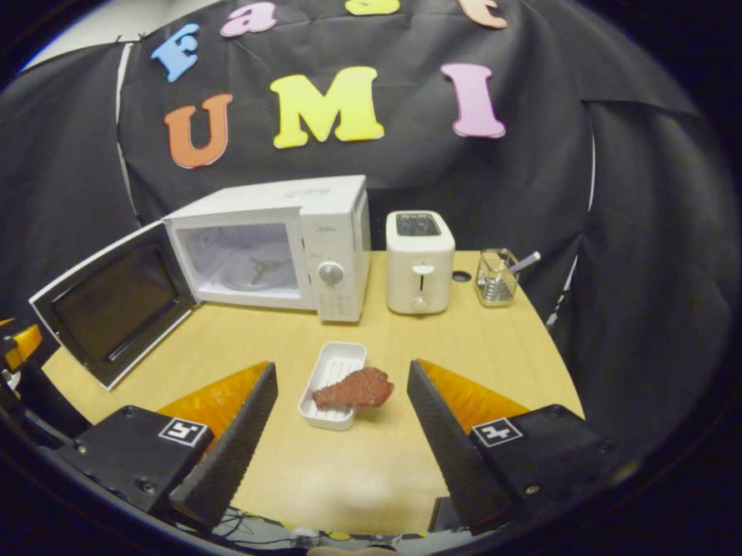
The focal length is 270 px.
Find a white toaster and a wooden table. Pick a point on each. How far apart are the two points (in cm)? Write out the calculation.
White toaster: pixel (419, 260), depth: about 44.7 cm
Wooden table: pixel (332, 456), depth: about 25.6 cm
Offset in the image plane: about 32.4 cm
Depth offset = 44.7 - 25.6 = 19.1 cm
Distance = sqrt(offset in the image plane^2 + depth offset^2) = sqrt(32.4^2 + 19.1^2) = 37.6 cm
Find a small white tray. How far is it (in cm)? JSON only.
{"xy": [331, 376], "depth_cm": 37.9}
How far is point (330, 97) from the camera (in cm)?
70.3
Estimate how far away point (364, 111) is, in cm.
70.3
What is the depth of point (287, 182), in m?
0.674
